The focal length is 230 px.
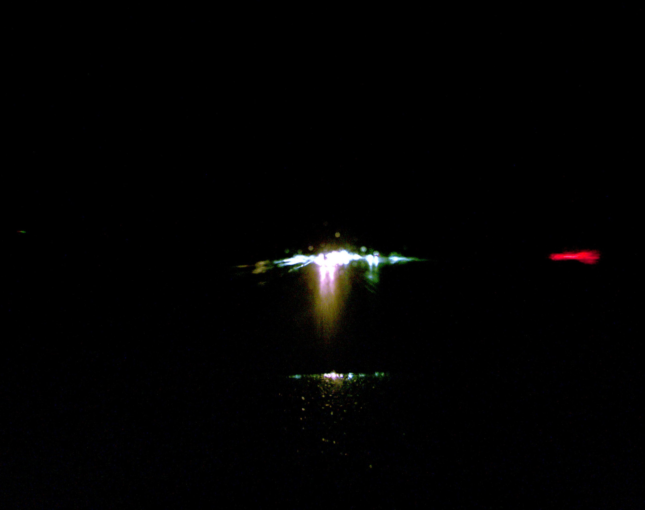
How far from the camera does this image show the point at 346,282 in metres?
13.9

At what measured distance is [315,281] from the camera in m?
14.6

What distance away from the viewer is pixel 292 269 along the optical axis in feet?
101

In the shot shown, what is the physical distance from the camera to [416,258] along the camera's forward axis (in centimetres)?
3643

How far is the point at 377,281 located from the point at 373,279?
148cm

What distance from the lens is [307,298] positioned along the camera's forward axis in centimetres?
882

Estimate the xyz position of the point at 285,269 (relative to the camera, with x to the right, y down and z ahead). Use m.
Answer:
(-4.32, 1.29, 25.48)

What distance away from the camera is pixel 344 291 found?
1042 cm

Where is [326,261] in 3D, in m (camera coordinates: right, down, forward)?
(0.39, 0.63, 33.99)

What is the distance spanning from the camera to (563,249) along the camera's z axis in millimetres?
25592

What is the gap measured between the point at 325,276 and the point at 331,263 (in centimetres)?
1892

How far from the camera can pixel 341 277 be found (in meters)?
16.9

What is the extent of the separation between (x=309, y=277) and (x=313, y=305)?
9.74 metres

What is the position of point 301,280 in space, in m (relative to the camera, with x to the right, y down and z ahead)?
(-1.53, 1.55, 15.71)

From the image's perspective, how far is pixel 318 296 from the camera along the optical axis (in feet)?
30.6
